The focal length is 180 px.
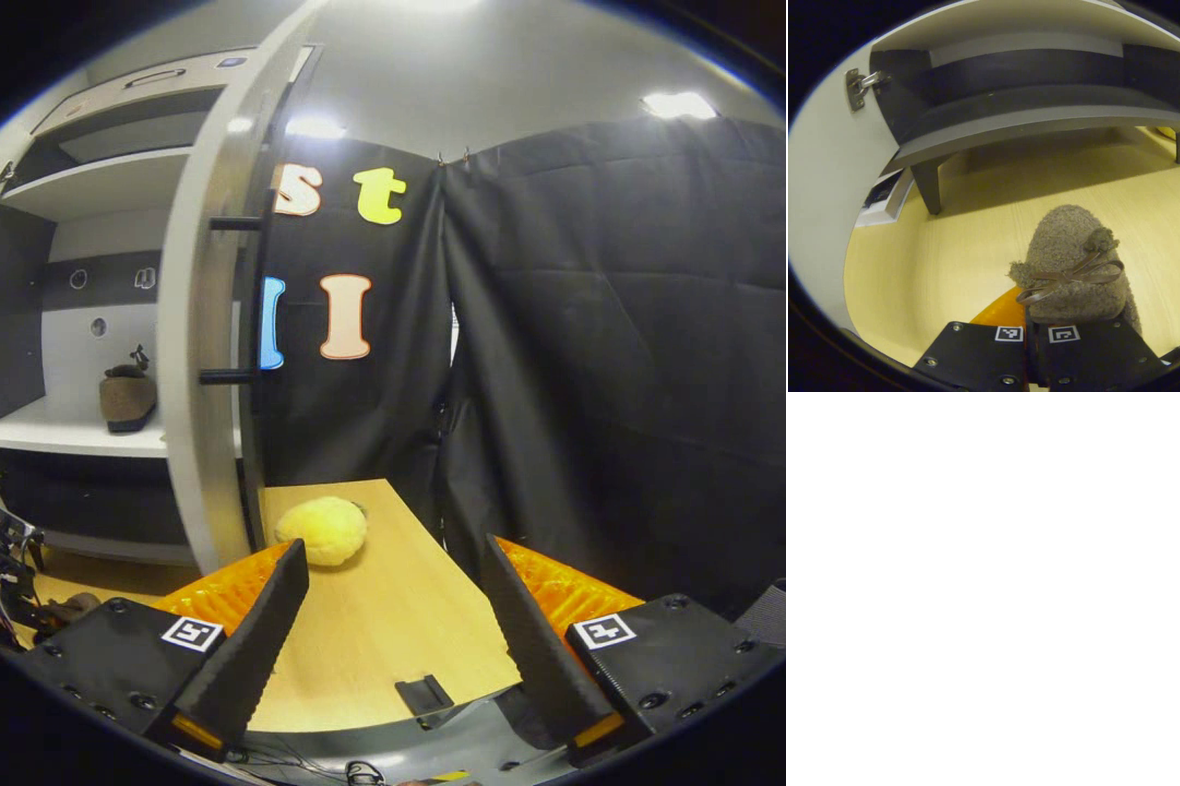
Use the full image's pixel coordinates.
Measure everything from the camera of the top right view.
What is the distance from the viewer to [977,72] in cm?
28.3

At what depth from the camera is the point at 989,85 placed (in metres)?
0.305

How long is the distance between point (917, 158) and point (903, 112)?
132 millimetres

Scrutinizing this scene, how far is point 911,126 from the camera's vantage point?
250 millimetres

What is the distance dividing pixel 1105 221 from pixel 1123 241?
0.121 feet

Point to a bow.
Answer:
(1069, 276)

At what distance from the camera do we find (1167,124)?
10.7 centimetres

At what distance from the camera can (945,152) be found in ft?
0.538

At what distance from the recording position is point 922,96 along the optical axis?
278mm

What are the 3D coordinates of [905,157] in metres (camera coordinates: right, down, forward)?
(-0.086, -0.045, 0.169)

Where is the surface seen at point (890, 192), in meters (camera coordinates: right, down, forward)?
(-0.178, -0.008, 0.291)

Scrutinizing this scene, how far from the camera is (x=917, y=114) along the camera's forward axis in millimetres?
268

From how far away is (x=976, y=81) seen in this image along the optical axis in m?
0.300

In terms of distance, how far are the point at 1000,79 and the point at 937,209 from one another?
0.317 m
